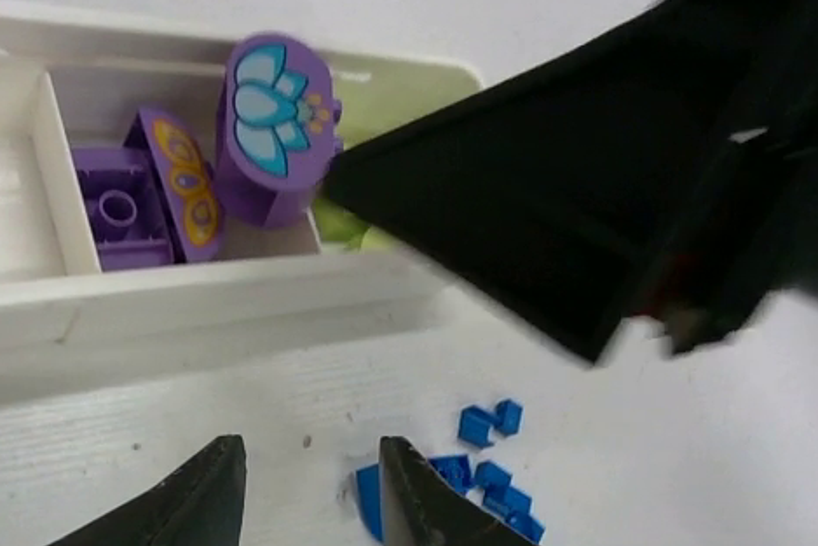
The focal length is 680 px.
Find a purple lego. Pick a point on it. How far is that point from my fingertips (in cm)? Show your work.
Where the fingertips would meet: at (320, 450), depth ≈ 14.9 cm
Purple lego: at (279, 143), depth ≈ 23.1 cm
Forward = object depth − fingertip depth = 23.1 − 14.9 = 8.2 cm
Right of the fingertips ≈ -1.7 cm
Down from the fingertips ≈ -9.5 cm
Total distance = √(forward² + right² + down²) = √(8.2² + (-1.7)² + (-9.5)²) = 12.7 cm
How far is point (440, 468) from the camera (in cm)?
29.1
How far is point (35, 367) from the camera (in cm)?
23.6
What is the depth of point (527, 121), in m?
0.140
